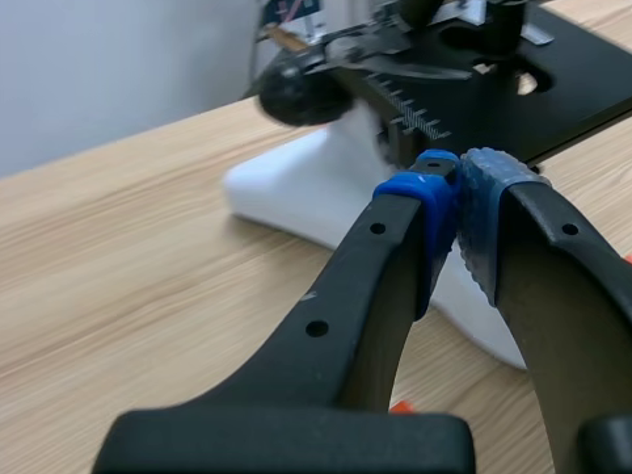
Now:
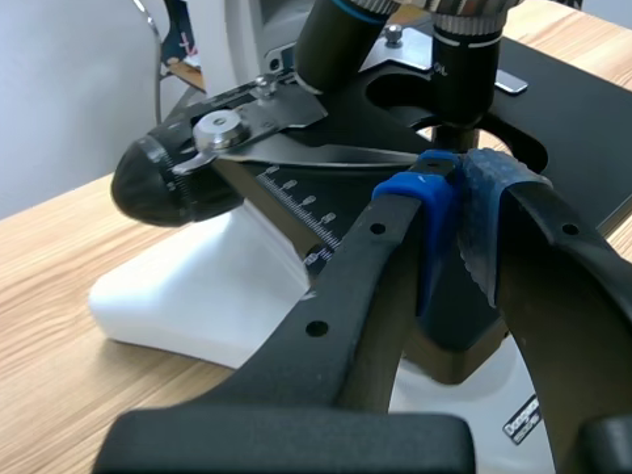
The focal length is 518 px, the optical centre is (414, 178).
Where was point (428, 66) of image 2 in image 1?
[481, 23]
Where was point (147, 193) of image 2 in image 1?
[281, 99]
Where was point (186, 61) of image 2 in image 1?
[282, 26]
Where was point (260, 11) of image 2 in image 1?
out of view
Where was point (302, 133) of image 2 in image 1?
[394, 56]
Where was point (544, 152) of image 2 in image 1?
[553, 81]
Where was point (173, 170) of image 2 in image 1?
[301, 83]
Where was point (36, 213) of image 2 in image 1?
[177, 127]
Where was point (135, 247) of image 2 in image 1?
[250, 157]
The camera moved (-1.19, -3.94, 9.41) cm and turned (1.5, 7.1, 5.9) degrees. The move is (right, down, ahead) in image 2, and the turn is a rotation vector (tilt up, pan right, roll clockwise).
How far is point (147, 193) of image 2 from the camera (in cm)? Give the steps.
In image 1: (281, 99)
Lens distortion: small
Corrected for the turn = (281, 99) rotated by (-1.5, -7.1, -5.9) degrees = (203, 128)
Parallax in y = 128 - 193 = -65 px
Pixels from centre = 128 - 178 = -50 px
Depth = (focal length * move down - pixels from centre * move ahead) / parallax = (518 * (-3.94) - (-50) * 9.41) / (-65) = (-2040.92 - (-470.5)) / (-65) = -1570.42 / (-65) = 24.2 cm
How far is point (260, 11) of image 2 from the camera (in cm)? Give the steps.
In image 1: out of view, so can't triangulate
Depth by eye: about 21.0 cm
